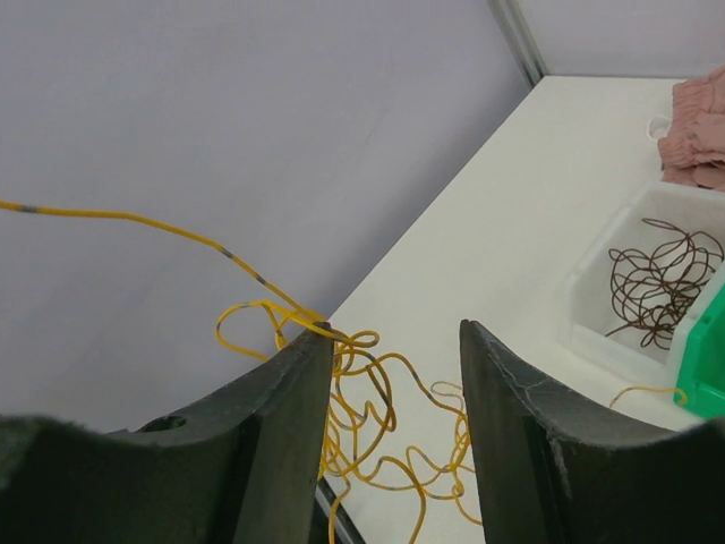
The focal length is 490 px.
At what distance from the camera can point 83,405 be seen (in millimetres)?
696

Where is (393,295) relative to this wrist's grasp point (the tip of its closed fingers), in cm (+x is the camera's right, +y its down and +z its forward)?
(3.8, 1.7, 57.3)

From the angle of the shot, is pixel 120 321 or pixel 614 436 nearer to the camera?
pixel 614 436

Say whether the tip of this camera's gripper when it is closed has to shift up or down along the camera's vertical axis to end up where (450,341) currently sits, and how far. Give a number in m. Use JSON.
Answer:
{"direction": "down", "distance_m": 0.069}

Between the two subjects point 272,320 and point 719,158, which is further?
point 272,320

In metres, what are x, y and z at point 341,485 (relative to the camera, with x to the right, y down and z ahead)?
(-0.024, 0.250, 0.575)

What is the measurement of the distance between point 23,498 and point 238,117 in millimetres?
686

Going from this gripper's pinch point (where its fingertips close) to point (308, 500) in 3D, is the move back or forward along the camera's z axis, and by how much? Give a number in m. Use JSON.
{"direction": "back", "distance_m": 0.040}

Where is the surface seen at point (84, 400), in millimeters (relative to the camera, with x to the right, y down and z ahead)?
(-379, 176, 695)

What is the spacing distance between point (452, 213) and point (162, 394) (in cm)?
51.4

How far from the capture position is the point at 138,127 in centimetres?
61.9

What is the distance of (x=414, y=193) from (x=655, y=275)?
44.1 cm

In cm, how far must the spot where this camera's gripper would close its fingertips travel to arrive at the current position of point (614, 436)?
9.1

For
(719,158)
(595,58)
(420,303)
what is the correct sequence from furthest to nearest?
(595,58) > (420,303) > (719,158)

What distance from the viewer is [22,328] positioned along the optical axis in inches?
24.83

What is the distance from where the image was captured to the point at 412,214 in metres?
0.850

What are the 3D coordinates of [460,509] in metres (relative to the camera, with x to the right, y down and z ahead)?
(0.096, 0.232, 0.470)

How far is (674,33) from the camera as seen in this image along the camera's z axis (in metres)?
0.613

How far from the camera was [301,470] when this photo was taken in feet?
0.336

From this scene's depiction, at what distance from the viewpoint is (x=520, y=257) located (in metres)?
0.616

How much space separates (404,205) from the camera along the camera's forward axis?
2.737ft

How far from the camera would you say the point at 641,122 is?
2.049ft

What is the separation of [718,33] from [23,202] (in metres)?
0.858

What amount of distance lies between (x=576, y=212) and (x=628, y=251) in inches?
5.89

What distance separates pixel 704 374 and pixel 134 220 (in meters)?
0.648

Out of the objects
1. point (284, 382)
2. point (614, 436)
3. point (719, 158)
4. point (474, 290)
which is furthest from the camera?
point (474, 290)

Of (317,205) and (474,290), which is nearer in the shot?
(474,290)
